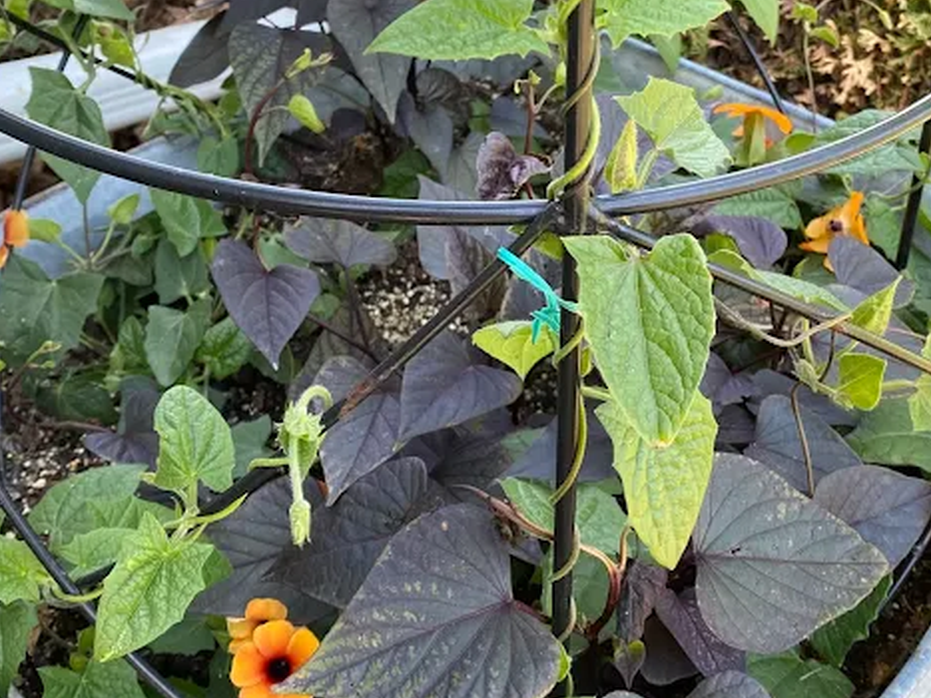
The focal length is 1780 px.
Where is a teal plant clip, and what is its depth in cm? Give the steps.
Position in the image: (545, 290)
Edge pixels: (505, 248), (559, 328)
Size in the image = sqrt((559 - 505)^2 + (328 - 248)^2) = 97 px
Physical size: about 3.1 cm
Distance from the camera = focal length * physical size / size in the image = 1780 * 3.1 / 97 = 56.9 cm
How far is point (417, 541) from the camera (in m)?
0.636
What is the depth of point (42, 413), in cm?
96.4
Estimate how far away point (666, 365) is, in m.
0.511
